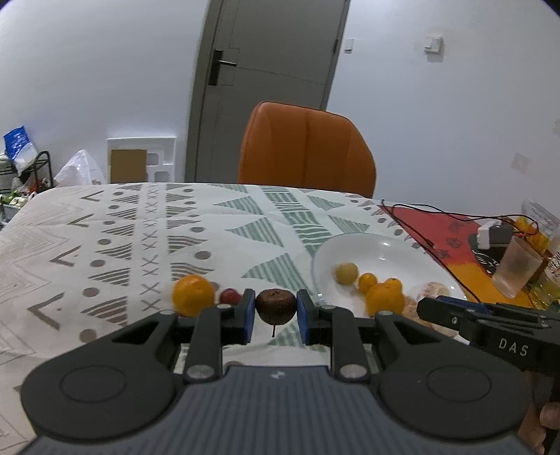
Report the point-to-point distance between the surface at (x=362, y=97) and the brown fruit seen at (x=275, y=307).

1.505 m

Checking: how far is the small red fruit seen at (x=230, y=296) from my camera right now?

0.232 m

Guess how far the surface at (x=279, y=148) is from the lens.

0.719 m

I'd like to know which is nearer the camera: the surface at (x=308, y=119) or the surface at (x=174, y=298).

the surface at (x=174, y=298)

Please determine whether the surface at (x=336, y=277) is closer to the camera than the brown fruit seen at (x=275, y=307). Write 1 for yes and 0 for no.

0

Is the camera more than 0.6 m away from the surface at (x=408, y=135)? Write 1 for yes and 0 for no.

1

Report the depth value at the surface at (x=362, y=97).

1.297 m

